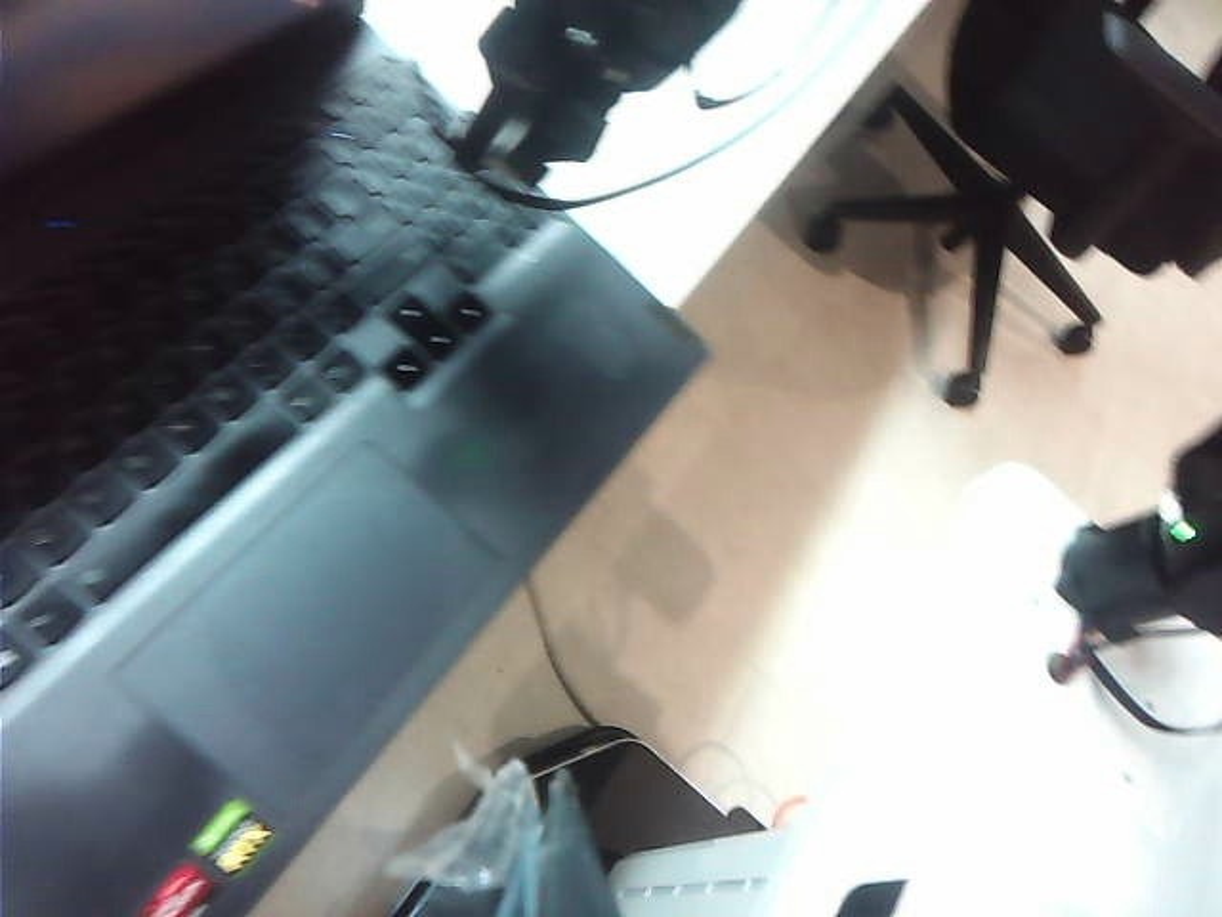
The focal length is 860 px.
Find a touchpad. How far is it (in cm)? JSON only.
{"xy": [340, 610], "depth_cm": 32.5}
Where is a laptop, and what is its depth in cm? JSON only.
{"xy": [319, 383], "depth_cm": 35.1}
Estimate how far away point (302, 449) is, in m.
0.339
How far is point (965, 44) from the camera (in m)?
1.330
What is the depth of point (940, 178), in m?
1.840
